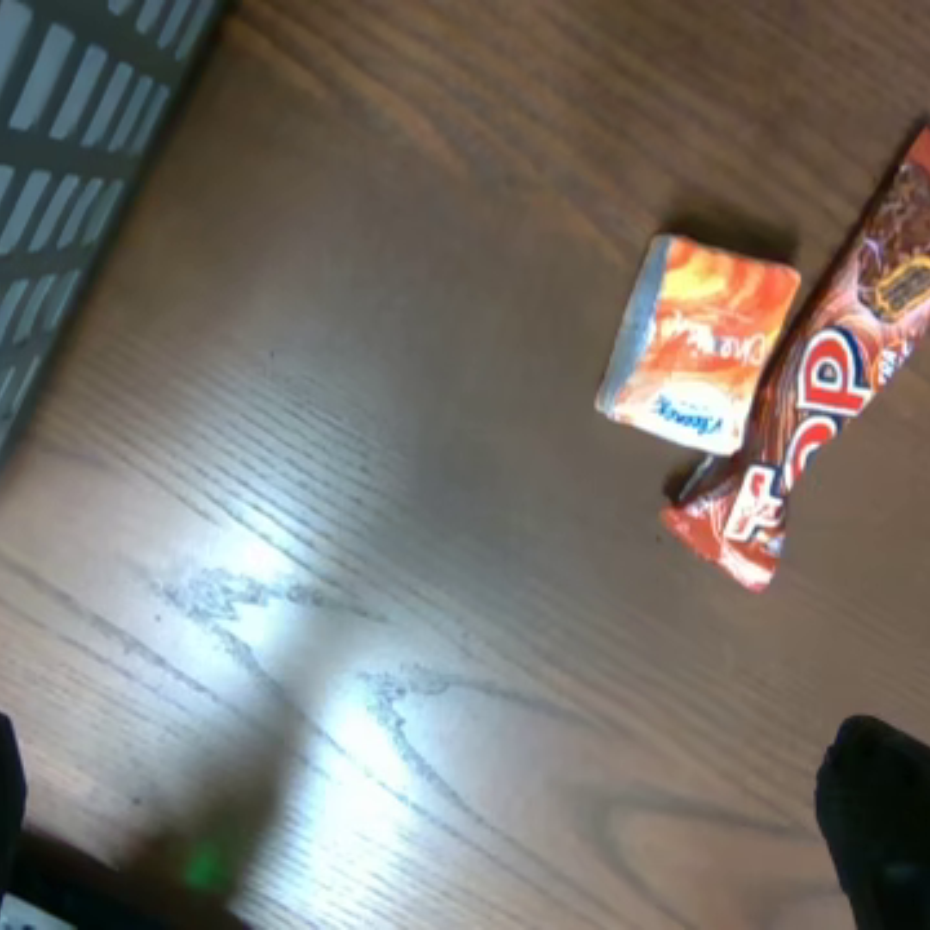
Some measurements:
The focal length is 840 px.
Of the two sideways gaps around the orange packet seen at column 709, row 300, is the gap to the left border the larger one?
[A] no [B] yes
[B]

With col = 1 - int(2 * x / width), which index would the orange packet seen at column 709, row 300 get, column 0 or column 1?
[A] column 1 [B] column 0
[B]

